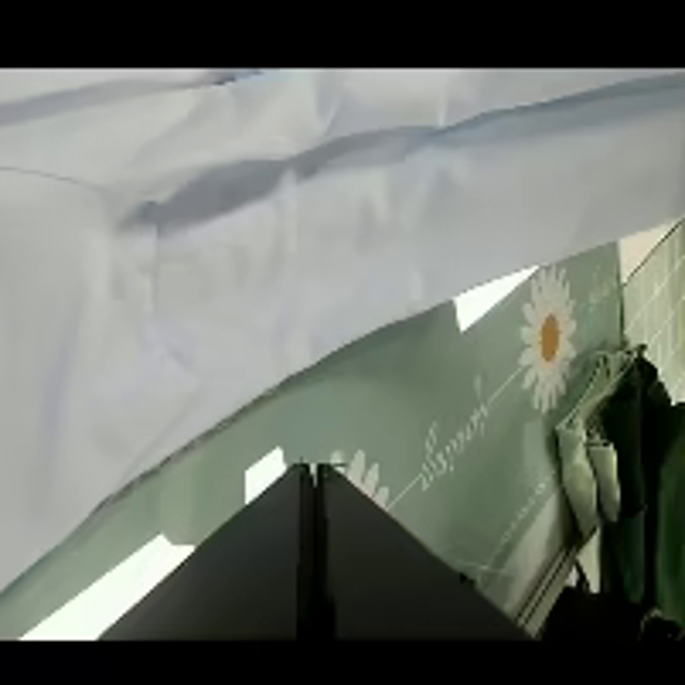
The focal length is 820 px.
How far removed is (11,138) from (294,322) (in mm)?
164

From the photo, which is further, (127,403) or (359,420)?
(359,420)

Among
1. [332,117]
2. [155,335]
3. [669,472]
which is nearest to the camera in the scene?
[155,335]

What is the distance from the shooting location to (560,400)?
0.688 meters

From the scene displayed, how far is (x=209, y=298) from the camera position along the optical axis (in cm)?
34.8

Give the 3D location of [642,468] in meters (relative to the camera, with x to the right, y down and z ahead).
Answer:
(0.259, 0.109, 0.710)

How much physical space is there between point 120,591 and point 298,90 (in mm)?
236

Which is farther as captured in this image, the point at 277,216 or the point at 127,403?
the point at 277,216

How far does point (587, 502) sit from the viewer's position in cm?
70.5

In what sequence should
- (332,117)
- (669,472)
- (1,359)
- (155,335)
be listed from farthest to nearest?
(669,472)
(332,117)
(155,335)
(1,359)

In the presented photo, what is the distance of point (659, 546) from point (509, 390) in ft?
0.821

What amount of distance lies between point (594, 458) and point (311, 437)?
0.364m

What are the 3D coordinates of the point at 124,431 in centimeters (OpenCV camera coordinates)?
(-8.4, 3.4, 31.4)

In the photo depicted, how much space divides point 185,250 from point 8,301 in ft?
0.274

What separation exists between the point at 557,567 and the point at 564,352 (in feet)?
0.596

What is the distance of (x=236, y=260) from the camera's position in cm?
36.1

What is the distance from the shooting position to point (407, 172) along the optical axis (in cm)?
45.5

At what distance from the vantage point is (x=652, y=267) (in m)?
0.888

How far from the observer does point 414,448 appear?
495 millimetres

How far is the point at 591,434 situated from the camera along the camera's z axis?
0.699 metres

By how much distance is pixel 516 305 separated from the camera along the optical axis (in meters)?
0.605

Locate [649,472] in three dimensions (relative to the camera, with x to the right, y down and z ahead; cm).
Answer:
(26.6, 11.2, 71.2)

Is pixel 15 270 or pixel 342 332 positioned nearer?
pixel 15 270
